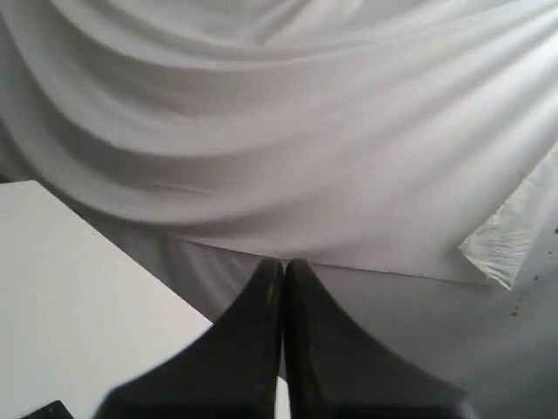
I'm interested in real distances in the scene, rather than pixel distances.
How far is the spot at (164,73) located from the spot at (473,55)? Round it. 1.0 m
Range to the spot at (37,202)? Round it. 1.1 m
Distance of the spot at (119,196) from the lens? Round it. 1.7 m
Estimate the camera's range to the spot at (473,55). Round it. 1.0 m
